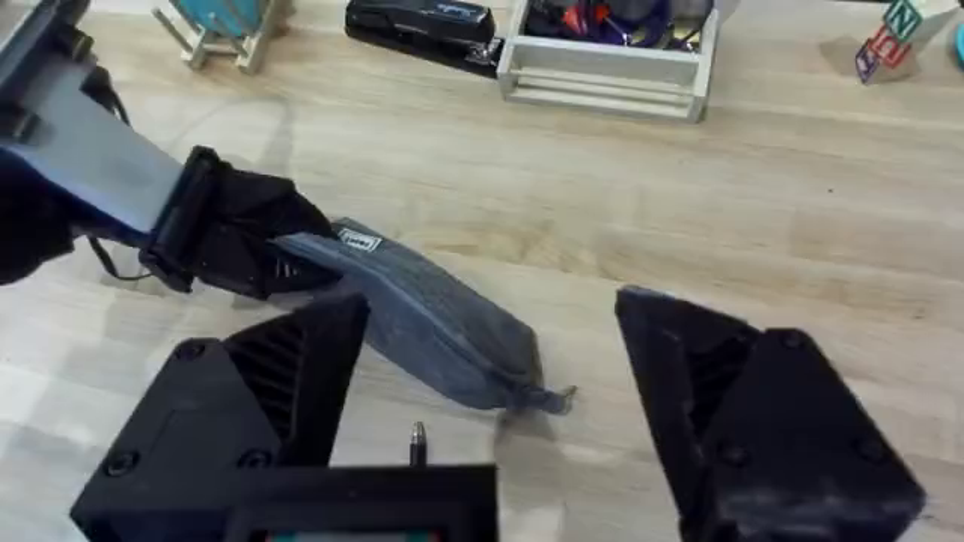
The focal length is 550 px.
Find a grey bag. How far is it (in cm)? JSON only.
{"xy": [443, 331], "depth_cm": 37.2}
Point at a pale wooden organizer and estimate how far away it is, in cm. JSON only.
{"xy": [597, 76], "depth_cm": 51.4}
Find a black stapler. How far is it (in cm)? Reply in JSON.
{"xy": [440, 30], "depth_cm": 52.4}
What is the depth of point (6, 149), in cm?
32.6
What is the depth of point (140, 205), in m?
0.388
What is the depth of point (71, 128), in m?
0.349
